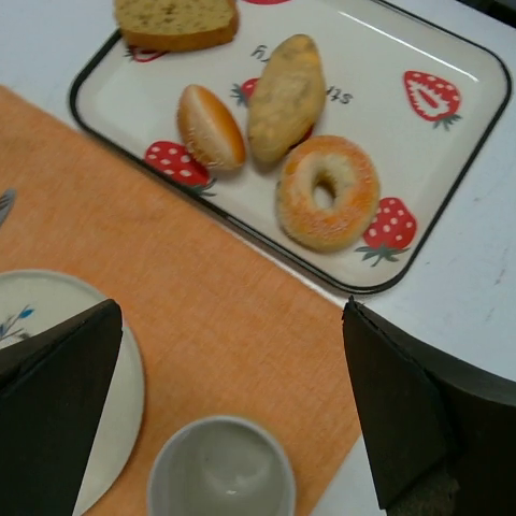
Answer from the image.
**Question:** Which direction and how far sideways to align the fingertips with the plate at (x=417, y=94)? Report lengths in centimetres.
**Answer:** Looks like 16.2 centimetres to the right.

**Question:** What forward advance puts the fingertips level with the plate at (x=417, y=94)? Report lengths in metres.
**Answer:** 0.290 metres along the approach axis.

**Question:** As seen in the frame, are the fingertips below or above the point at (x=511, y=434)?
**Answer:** The fingertips appear above the point at (x=511, y=434) in the frame.

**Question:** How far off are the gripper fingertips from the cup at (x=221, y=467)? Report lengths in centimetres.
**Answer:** My estimate: 21.5 centimetres.

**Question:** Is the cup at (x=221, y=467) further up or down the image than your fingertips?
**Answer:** In the image, the cup at (x=221, y=467) appears further down.

